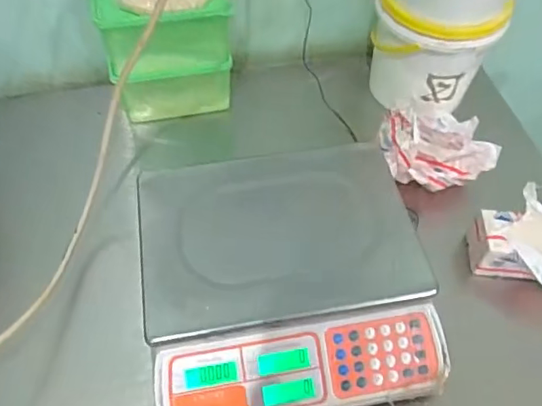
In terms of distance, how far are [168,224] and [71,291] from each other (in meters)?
0.21

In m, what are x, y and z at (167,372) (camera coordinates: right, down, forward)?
(-0.110, 0.180, 0.525)

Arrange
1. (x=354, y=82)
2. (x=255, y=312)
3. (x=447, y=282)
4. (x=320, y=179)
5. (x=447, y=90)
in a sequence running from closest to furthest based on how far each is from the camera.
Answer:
1. (x=255, y=312)
2. (x=320, y=179)
3. (x=447, y=282)
4. (x=447, y=90)
5. (x=354, y=82)

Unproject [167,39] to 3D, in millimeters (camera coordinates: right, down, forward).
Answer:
(-151, -239, 722)

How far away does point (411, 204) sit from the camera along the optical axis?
774 mm

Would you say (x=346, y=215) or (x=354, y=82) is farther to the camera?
(x=354, y=82)

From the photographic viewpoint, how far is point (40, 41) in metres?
0.84

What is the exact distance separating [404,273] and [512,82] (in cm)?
82.3

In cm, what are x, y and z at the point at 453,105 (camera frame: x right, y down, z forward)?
(30.9, -16.5, 83.9)

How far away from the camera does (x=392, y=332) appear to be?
55.5 centimetres

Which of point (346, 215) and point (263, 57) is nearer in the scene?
point (346, 215)

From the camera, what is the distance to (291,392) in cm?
53.6

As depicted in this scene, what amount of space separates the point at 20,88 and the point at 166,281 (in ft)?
1.85

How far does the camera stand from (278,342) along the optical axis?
0.54m

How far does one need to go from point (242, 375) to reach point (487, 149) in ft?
1.59

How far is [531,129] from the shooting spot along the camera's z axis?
1.22 m

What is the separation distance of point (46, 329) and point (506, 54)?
1.10 meters

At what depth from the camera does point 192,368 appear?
0.53 meters

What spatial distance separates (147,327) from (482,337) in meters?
0.47

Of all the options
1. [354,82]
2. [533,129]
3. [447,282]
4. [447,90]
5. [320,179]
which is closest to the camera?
[320,179]

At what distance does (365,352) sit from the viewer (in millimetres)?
551

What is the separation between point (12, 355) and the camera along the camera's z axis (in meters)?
0.63

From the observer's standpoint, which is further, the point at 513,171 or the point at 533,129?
the point at 533,129
